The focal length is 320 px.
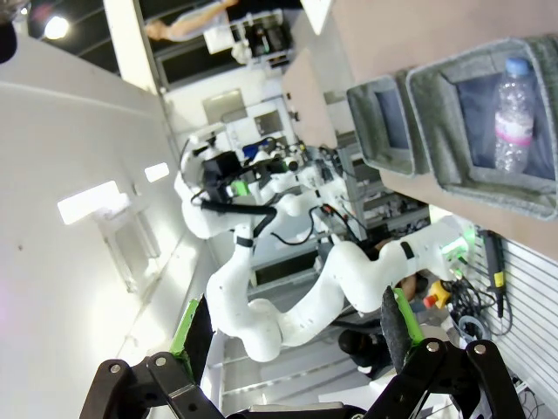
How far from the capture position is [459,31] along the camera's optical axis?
1.316 feet

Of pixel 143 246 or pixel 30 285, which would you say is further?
pixel 143 246

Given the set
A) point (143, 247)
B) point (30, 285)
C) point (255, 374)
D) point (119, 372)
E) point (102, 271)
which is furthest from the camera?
point (255, 374)

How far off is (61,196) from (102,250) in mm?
577

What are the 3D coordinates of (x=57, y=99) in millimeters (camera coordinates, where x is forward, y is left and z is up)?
(2115, 1841, 989)

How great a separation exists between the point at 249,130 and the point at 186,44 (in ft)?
6.938

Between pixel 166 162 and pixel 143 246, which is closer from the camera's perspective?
pixel 143 246

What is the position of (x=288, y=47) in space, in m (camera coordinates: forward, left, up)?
(4.627, -0.189, 2.718)

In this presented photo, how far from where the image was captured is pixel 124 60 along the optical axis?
15.065 ft

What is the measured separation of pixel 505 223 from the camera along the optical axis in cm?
46.4

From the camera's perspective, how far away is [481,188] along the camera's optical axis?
0.461 metres

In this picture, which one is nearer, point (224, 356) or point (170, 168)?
point (224, 356)

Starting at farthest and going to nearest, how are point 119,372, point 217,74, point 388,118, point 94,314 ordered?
1. point 217,74
2. point 94,314
3. point 388,118
4. point 119,372

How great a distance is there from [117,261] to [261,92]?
4318 millimetres

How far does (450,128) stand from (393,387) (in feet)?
1.827

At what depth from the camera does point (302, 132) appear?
7.712 feet

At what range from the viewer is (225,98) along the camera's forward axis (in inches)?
221.79

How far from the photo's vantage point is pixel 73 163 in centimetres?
222.5

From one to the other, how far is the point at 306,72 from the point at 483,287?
1.531 metres

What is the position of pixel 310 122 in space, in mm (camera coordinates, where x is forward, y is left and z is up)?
(2075, -231, 635)

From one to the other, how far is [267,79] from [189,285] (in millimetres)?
3953

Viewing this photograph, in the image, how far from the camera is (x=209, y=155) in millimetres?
636

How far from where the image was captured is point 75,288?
1.820 metres
